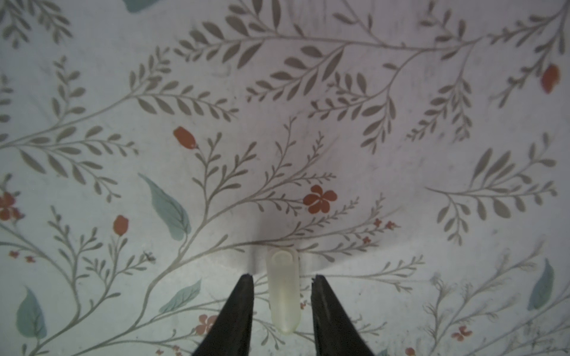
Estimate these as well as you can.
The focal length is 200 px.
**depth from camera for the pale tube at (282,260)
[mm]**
Roughly 96 millimetres

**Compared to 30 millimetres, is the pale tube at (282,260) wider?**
Nope

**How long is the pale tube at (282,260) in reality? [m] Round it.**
Roughly 0.04 metres

